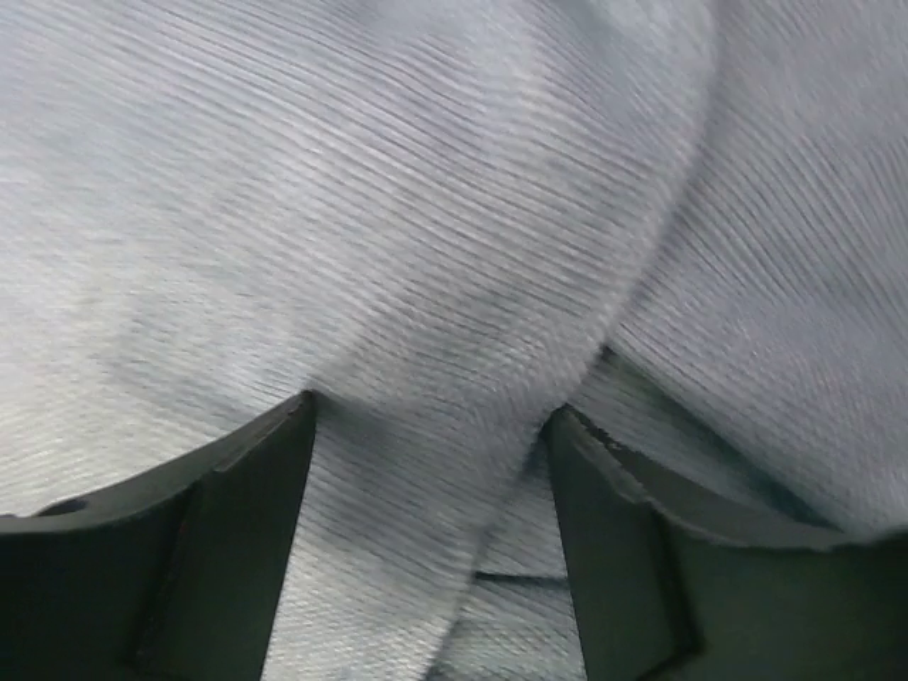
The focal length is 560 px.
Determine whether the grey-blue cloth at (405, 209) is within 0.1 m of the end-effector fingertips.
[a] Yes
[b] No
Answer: a
